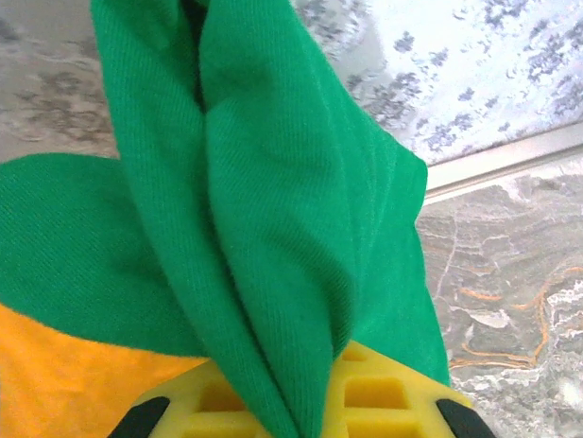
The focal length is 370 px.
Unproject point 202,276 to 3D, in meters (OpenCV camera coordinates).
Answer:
(-0.015, 0.010, 0.062)

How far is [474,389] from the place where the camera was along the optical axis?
25.8 cm

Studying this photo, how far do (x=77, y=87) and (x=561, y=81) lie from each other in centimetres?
32.2

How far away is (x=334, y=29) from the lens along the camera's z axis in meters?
0.180

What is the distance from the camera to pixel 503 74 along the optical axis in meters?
0.247

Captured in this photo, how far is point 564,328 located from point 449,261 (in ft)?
0.303

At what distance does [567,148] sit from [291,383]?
1.207ft

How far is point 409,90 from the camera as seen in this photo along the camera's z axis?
23.6 cm

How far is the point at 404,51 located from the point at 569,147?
0.219 meters

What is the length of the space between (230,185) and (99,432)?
256 millimetres

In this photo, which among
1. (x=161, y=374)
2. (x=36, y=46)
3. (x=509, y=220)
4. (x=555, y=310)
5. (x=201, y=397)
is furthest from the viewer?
(x=509, y=220)

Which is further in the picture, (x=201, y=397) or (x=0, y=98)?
(x=0, y=98)

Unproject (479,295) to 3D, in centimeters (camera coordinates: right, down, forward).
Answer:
(14.5, 5.9, 28.2)

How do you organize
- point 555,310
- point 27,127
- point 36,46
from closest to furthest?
point 36,46
point 27,127
point 555,310

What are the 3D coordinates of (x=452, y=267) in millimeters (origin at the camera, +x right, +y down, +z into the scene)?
(128, 38, 293)

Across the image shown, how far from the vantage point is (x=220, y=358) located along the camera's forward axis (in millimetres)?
60

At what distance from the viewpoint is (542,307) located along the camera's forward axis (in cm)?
27.4

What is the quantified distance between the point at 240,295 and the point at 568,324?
303mm

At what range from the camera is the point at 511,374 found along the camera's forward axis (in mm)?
260

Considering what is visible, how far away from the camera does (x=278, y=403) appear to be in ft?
0.202

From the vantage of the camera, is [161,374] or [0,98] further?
[161,374]

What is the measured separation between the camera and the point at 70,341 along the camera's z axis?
0.862 ft
